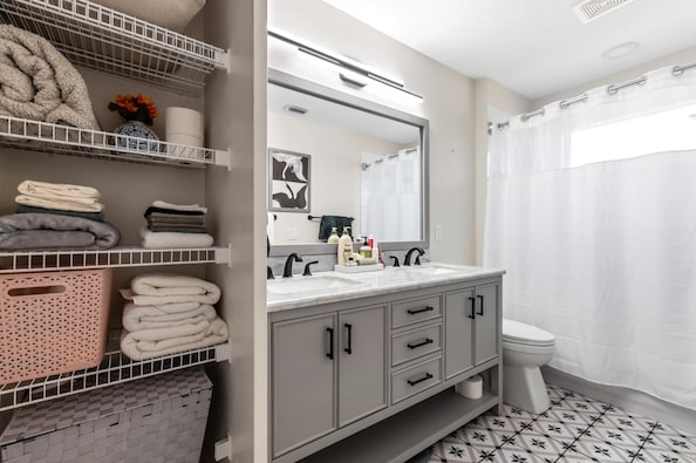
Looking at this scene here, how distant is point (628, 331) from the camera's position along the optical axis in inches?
79.9

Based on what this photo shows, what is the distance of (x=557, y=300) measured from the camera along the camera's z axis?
2.32 metres

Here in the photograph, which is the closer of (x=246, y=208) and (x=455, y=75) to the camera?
(x=246, y=208)

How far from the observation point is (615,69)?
2.43 metres

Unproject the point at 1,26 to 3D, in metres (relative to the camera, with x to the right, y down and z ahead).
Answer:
(-0.85, -0.51, 0.80)

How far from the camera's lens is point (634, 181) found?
199 centimetres

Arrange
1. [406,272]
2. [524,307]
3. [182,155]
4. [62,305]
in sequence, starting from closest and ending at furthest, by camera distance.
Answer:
[62,305], [182,155], [406,272], [524,307]

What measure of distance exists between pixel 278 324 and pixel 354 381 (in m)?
0.42

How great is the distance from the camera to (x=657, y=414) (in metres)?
1.96

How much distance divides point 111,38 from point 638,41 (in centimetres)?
285

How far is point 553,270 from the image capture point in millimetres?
2341

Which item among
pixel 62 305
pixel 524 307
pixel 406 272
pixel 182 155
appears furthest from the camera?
pixel 524 307

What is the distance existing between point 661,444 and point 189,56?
280 centimetres

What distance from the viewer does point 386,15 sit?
1.91 meters

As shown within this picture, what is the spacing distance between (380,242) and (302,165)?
70 centimetres

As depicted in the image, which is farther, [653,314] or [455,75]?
[455,75]

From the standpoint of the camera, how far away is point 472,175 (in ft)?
8.96

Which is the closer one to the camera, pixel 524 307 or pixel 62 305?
pixel 62 305

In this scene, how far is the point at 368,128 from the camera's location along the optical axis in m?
2.07

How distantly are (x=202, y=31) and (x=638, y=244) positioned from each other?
2588 mm

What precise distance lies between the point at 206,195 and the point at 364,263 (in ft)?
3.05

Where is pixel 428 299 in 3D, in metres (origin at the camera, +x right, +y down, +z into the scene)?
(0.37, 0.31, 1.53)

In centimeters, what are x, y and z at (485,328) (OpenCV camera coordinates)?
(77, 54, 185)
